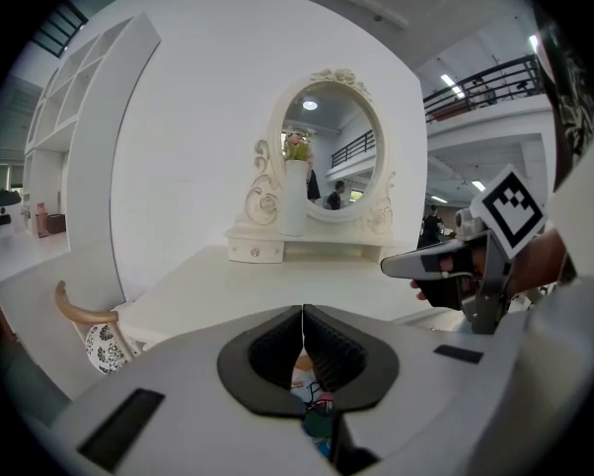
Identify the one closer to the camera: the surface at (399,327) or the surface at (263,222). the surface at (399,327)
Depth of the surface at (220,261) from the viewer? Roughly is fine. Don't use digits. forty-two centimetres
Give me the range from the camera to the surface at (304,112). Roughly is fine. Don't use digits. fifty centimetres
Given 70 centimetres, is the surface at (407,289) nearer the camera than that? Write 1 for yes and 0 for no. 1
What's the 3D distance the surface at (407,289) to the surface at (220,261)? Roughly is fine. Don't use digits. fifty-five centimetres
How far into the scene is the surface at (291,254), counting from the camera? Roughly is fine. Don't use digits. fifty-seven centimetres
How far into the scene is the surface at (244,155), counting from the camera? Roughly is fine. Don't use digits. forty-nine centimetres
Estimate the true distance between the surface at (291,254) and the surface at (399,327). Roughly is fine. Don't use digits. fifty-one centimetres
